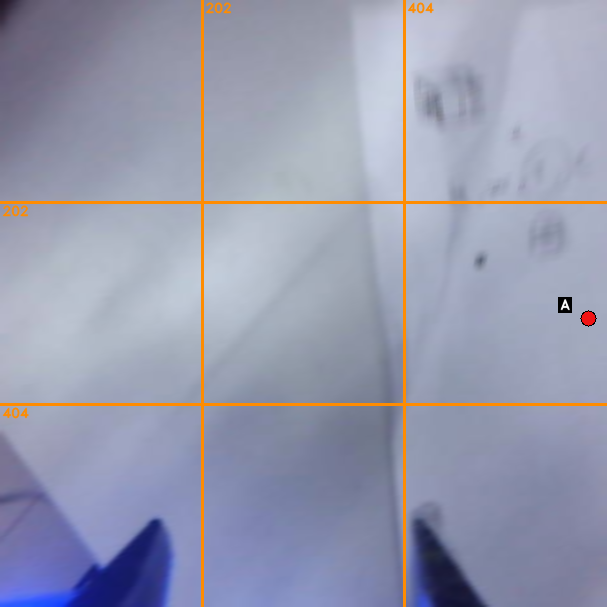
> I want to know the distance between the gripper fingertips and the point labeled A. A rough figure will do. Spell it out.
thirteen centimetres
